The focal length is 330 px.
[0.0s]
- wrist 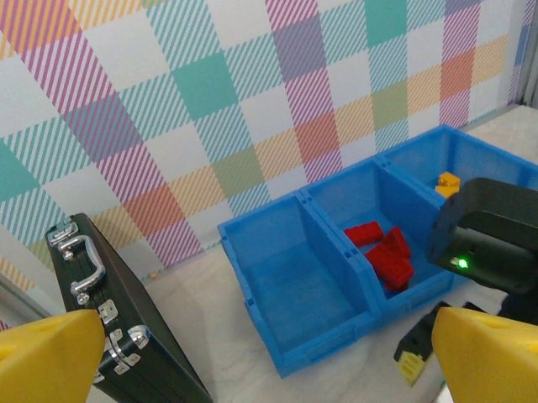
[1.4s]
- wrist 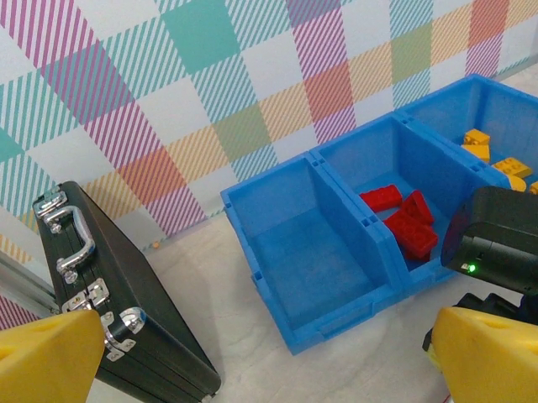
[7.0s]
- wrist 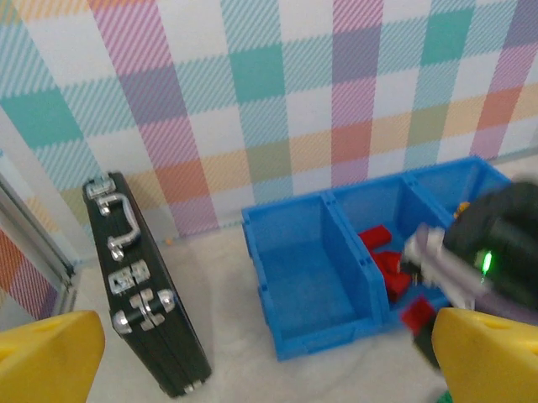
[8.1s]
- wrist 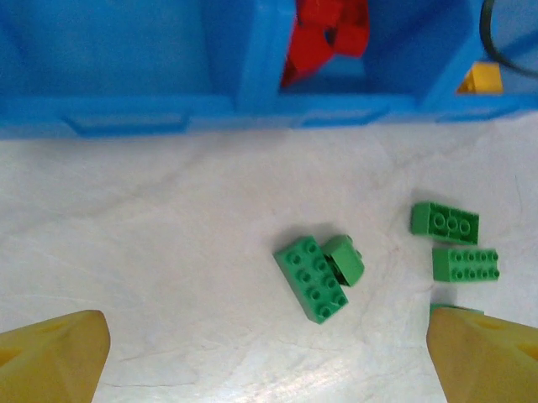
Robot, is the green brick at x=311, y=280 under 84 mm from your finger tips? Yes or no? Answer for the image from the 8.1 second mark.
No

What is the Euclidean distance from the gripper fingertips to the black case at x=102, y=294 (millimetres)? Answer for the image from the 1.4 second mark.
248 mm

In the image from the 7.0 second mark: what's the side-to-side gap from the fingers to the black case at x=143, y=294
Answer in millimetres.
125 mm to the left

